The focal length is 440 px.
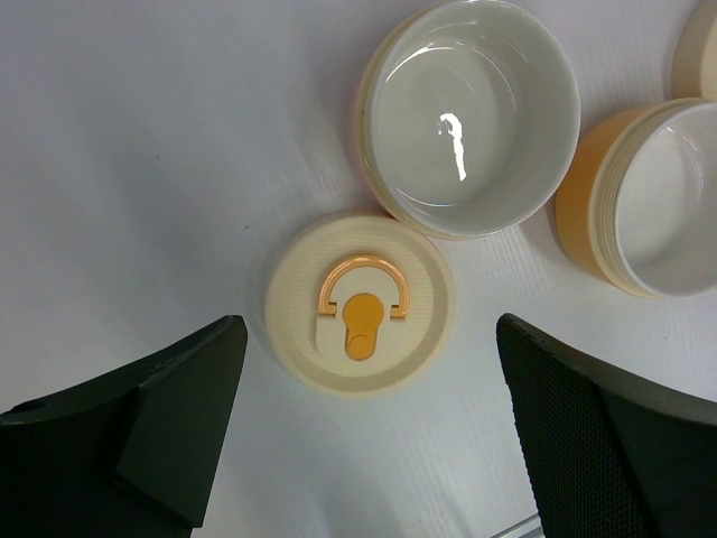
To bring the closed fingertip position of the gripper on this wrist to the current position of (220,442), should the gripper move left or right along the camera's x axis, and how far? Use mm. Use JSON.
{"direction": "left", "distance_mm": 43}

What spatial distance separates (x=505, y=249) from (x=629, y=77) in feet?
0.431

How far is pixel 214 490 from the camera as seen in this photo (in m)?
0.288

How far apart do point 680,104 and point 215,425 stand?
0.275 metres

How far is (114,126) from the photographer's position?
0.740ft

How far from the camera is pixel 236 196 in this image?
9.67 inches

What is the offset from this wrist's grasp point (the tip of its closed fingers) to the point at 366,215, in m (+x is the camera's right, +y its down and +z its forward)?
(0.001, -0.049, 0.098)

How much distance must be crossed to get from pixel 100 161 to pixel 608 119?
0.960 ft

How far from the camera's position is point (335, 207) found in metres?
0.258

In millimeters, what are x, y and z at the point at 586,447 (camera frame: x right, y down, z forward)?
(44, 35, 86)

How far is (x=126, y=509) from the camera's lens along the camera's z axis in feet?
0.264

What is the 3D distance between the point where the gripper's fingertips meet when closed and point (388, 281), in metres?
0.111

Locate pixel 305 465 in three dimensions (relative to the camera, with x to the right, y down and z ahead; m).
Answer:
(-0.040, 0.133, 0.296)

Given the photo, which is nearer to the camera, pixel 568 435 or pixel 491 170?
pixel 568 435

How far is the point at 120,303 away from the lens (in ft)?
0.812

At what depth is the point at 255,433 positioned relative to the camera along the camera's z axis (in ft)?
0.930

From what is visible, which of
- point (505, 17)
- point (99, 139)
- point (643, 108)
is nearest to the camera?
point (505, 17)

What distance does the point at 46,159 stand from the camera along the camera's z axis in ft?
0.733

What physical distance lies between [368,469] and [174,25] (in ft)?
0.969

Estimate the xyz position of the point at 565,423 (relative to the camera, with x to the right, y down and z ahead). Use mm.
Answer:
(44, 34, 95)

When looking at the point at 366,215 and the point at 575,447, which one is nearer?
the point at 575,447

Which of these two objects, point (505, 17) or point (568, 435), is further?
point (505, 17)

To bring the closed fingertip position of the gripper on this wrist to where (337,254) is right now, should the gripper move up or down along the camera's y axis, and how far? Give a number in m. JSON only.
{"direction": "up", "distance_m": 0.028}

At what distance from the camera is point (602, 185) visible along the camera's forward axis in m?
0.239

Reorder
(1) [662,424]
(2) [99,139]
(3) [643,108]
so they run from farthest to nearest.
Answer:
1. (3) [643,108]
2. (2) [99,139]
3. (1) [662,424]

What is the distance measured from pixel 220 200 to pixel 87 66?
0.090 metres

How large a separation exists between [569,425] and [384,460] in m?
0.239
